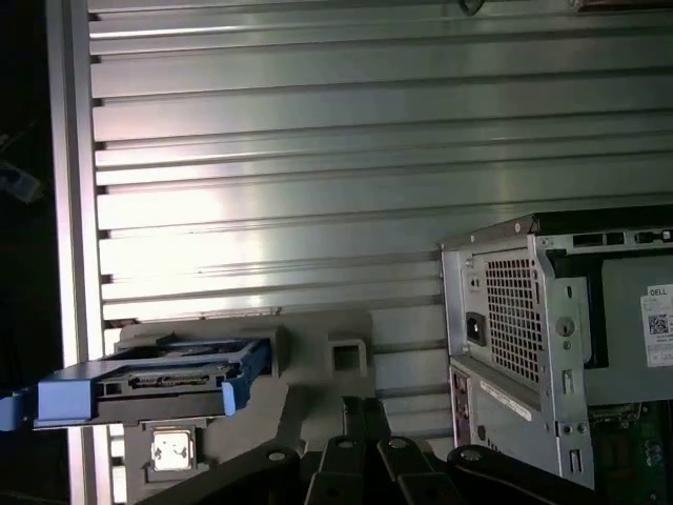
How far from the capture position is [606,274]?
21.7cm

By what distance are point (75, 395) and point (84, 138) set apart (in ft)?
0.842

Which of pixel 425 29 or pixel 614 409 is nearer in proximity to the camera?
pixel 614 409

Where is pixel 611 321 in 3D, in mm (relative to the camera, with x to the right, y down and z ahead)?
(145, 33, 217)

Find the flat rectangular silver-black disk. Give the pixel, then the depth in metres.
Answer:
(158,384), 0.212 metres

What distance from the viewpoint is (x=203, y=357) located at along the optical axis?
25.6 centimetres

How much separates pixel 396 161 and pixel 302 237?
110 millimetres

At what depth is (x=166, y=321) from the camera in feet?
1.190

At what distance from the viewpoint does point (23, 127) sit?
1.174 meters

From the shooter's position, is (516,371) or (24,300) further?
(24,300)

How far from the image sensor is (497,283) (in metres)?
0.288

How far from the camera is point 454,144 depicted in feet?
1.247

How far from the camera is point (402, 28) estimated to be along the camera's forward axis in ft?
1.255

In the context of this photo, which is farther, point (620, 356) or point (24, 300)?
point (24, 300)

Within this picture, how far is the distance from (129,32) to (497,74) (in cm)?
34.0

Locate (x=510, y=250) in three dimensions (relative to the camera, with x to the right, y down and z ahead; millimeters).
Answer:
(111, -5, 265)

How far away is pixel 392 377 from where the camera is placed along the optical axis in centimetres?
36.9

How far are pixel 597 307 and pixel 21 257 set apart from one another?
139.9cm
